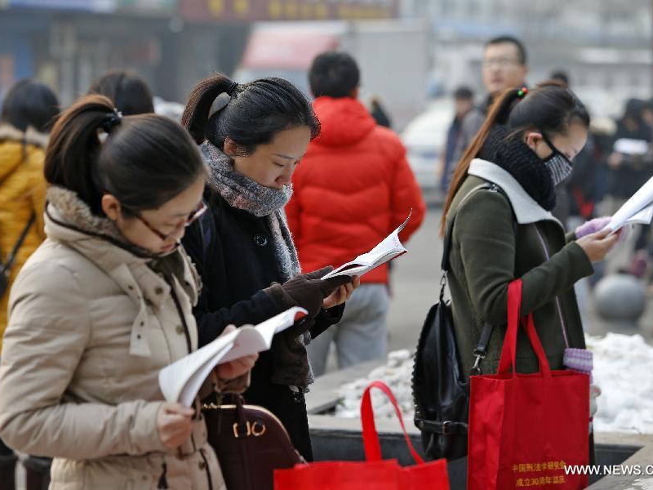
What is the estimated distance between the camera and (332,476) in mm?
5020

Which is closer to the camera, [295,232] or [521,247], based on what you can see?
[521,247]

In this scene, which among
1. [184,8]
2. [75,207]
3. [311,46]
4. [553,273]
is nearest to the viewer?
[75,207]

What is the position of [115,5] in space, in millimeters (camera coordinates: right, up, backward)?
(-5375, 6103, -58616)

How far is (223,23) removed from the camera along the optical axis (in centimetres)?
6787

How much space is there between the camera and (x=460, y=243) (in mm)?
7587

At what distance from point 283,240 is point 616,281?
14.2m

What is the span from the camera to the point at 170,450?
501cm

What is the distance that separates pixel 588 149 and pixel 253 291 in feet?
41.3

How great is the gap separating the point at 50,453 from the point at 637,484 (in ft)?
10.7

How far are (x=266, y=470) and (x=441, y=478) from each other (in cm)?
49

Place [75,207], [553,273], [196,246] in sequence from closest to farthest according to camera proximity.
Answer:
[75,207] → [196,246] → [553,273]

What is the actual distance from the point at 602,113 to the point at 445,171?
113 feet

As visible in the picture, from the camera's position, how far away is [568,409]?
7.38 m

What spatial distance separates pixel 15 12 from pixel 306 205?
46.7 m

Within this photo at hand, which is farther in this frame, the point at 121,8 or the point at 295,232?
the point at 121,8

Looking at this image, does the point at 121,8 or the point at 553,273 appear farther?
the point at 121,8

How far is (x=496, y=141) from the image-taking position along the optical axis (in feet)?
25.8

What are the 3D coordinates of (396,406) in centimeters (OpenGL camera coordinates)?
(17, -39, -562)

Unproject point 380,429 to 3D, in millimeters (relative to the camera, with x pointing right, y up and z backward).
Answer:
(237, -803, -10039)

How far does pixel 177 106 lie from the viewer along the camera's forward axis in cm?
1487

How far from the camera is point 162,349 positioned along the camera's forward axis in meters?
5.14

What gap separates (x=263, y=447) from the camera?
549 cm
